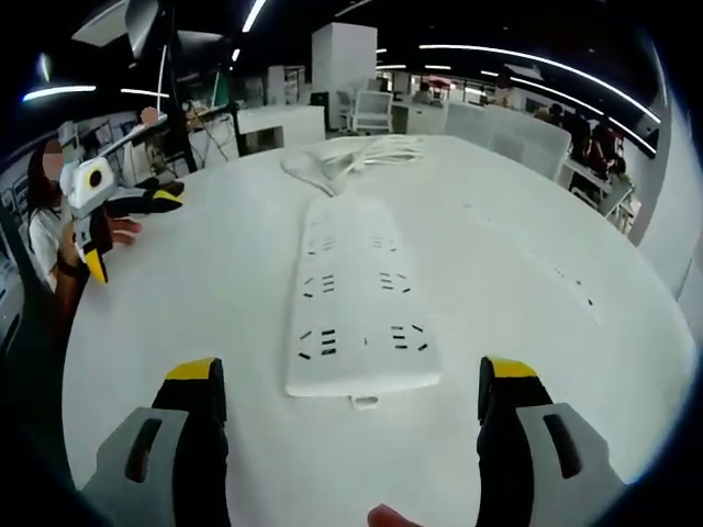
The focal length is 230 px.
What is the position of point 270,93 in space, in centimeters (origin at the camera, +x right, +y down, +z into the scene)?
(-176.2, -367.0, 382.8)

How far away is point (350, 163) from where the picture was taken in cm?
39.5

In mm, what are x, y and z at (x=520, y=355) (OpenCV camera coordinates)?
(137, 76, 142)

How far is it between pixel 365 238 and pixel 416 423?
159mm

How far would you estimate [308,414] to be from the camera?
0.121 m

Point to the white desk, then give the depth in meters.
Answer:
(505, 275), 0.210 meters

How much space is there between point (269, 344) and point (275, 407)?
0.050 m

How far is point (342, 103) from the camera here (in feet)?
12.158

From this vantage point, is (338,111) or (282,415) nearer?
(282,415)

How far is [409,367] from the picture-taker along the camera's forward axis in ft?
0.382

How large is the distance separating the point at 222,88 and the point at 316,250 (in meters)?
1.557

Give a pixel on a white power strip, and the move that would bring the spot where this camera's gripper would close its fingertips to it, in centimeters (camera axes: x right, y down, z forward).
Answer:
(357, 299), offset (-0.8, -3.1, 2.5)

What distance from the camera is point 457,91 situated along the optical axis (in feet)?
11.173

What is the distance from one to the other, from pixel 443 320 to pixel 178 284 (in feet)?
0.852

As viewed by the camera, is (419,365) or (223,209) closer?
(419,365)

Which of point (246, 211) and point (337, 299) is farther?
point (246, 211)

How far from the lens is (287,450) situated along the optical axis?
0.333 ft

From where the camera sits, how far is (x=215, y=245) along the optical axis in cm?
24.6

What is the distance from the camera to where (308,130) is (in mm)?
1870
